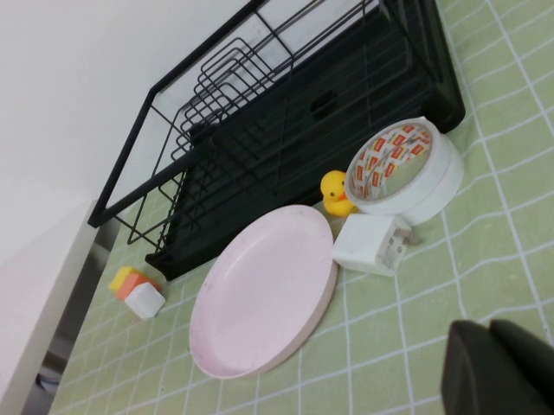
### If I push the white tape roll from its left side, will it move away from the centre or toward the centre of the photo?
away from the centre

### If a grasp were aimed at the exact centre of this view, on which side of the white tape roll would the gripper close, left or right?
left

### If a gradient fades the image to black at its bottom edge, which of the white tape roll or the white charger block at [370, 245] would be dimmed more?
the white charger block

